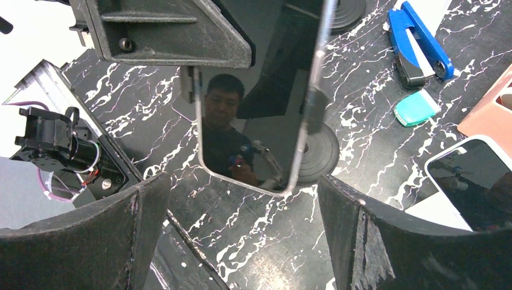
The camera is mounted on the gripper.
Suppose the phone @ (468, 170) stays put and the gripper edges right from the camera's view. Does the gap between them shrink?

yes

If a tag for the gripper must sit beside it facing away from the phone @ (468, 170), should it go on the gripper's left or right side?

left

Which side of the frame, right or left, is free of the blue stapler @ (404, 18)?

left

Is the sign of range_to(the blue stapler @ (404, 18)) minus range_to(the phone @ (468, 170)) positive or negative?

positive

